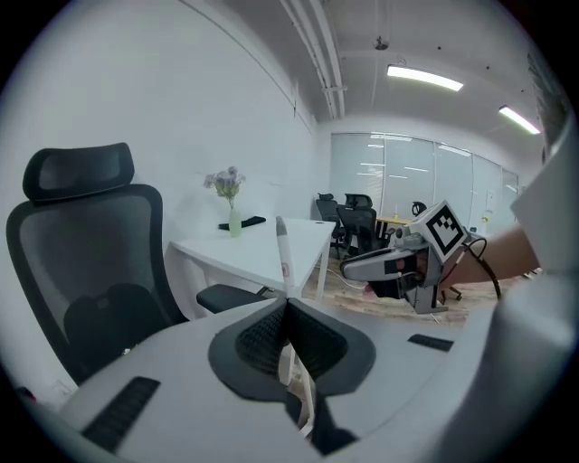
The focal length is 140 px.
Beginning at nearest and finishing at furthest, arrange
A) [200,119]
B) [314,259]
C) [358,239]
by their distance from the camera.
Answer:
[314,259]
[200,119]
[358,239]

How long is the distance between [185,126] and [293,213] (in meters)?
1.403

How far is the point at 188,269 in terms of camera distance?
55.9 centimetres

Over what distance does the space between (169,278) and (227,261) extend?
406 millimetres

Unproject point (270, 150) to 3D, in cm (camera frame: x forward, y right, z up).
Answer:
(107.7, -13.3, 71.5)

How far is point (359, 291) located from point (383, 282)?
1.442 meters

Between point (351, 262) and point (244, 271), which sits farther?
point (244, 271)

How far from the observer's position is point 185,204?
1.757ft

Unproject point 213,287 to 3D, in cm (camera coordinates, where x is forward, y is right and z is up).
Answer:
(30.6, -18.3, -13.6)

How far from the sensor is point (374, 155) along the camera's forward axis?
2091 mm

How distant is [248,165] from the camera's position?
0.873 m

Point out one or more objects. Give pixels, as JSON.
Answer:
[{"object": "broom handle", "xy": [281, 239]}]

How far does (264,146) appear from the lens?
993 mm

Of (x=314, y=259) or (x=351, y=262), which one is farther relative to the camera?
(x=314, y=259)

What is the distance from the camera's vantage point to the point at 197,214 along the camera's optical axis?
603 mm

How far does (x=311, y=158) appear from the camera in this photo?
6.998ft

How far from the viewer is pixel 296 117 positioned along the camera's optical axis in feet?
4.635

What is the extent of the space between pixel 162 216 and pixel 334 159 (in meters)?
2.807
